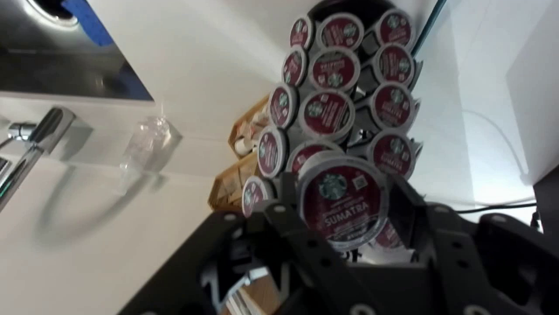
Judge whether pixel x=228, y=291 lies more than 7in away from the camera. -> no
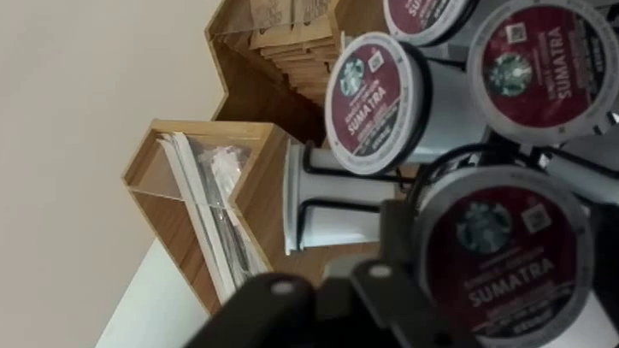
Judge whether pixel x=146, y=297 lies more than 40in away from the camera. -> no
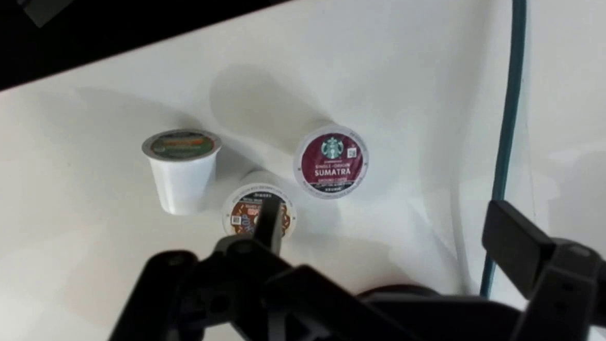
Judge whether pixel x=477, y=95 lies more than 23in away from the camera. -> no
